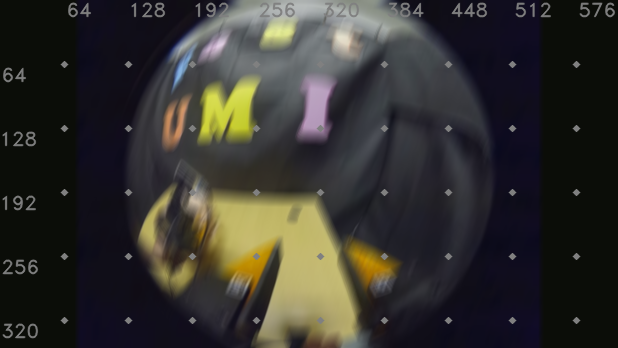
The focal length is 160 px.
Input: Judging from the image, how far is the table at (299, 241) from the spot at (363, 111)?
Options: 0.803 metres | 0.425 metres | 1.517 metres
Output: 0.803 metres
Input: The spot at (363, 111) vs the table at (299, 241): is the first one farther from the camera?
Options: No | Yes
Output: Yes
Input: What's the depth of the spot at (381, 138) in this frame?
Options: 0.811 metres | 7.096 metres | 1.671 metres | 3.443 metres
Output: 0.811 metres
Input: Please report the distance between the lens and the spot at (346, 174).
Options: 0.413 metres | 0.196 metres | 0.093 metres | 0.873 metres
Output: 0.873 metres
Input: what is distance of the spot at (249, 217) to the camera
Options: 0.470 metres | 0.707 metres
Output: 0.707 metres
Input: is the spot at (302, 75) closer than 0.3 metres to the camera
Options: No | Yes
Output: No
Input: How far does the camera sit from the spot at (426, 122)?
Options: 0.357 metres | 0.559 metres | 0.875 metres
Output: 0.559 metres
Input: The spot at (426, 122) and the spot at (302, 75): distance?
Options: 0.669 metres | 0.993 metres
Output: 0.669 metres
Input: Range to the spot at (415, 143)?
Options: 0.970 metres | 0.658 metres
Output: 0.658 metres
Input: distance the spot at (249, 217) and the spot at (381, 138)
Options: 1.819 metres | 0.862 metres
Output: 0.862 metres
